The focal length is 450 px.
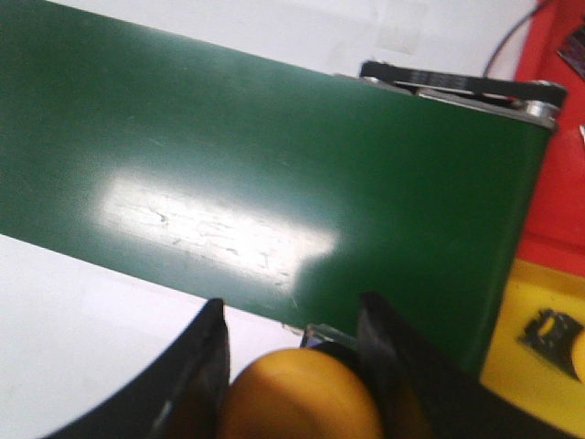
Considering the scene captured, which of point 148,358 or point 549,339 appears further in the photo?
point 148,358

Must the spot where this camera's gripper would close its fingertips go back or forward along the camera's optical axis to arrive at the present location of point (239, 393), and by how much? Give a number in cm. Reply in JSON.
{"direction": "back", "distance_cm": 2.0}

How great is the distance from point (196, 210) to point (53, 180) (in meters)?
0.09

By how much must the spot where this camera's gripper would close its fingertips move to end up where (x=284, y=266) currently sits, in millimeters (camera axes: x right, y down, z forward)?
(-6, 1, 139)

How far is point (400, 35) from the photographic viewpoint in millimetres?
337

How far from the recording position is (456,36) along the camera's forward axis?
333 mm

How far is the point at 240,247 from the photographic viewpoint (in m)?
0.26

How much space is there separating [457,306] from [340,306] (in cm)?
6.3

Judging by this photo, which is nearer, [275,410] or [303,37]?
[275,410]

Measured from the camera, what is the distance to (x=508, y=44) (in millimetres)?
323

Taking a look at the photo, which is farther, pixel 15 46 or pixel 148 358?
pixel 148 358

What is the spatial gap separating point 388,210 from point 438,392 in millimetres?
187

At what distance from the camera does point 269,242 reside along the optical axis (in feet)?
0.85

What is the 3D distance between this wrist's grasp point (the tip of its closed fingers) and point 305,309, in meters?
0.14

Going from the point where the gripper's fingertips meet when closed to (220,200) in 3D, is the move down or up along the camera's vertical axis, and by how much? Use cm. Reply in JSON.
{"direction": "up", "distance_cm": 3.7}

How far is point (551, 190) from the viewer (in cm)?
31.2

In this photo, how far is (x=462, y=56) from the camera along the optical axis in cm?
33.0

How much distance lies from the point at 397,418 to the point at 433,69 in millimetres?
298

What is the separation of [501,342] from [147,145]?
26.3 cm

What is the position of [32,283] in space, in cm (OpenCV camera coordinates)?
(-19.5, 5.7, 34.4)

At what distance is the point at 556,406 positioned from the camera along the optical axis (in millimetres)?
297

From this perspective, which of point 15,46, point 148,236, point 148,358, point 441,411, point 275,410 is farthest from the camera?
point 148,358

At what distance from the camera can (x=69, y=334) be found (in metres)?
0.34

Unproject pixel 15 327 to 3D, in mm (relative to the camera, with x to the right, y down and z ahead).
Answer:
(-206, 89, 341)

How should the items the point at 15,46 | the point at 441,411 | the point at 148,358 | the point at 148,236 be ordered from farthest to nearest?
the point at 148,358 → the point at 15,46 → the point at 148,236 → the point at 441,411

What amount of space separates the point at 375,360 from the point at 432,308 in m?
0.16

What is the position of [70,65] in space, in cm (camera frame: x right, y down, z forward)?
(-13.6, -8.9, 28.1)
